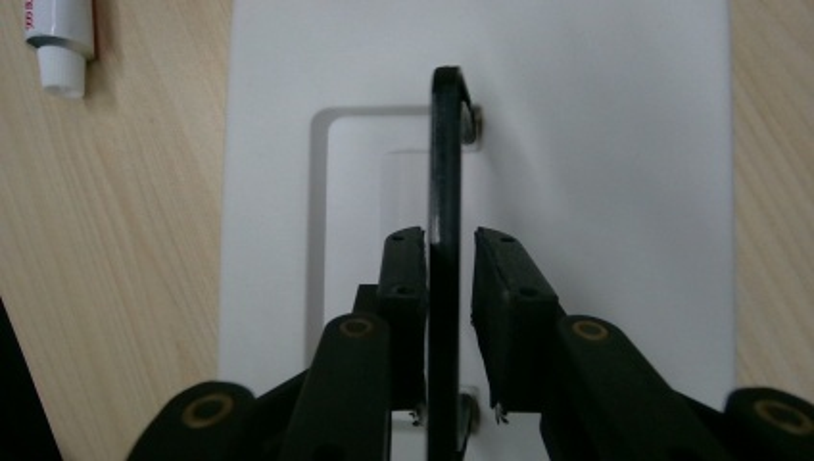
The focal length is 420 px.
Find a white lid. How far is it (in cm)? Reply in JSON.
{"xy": [60, 60], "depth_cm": 16.7}
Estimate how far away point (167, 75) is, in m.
0.179
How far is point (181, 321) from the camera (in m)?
0.176
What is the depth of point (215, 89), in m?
0.178
